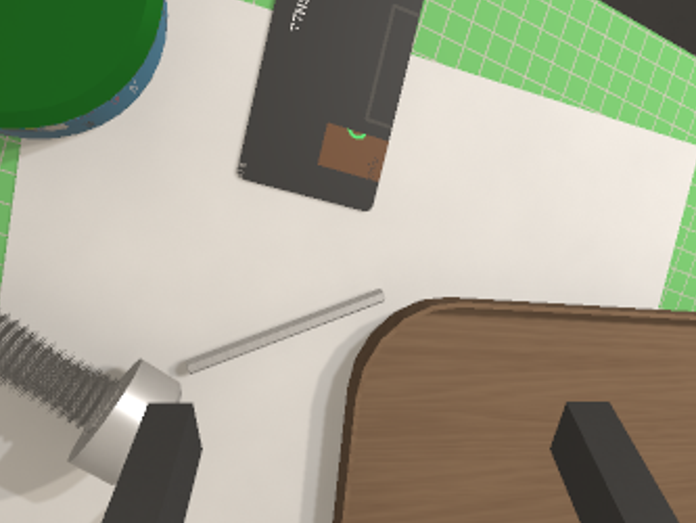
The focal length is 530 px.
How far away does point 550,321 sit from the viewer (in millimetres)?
237

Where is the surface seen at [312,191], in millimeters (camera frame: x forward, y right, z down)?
(201, -14, -26)

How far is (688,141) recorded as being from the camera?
0.826ft

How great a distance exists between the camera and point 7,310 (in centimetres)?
17.7

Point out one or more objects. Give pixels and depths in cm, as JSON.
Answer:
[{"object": "card", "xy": [329, 78], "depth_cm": 19.8}, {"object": "tray", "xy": [494, 501], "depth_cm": 24.1}]

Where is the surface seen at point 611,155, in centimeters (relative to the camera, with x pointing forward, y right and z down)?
(24.0, 11.8, -4.7)

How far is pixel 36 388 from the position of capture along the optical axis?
15.6 centimetres

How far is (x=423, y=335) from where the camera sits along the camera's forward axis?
0.220 m

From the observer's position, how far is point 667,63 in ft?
0.797

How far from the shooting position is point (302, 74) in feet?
0.640

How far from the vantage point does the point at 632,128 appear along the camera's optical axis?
241 millimetres
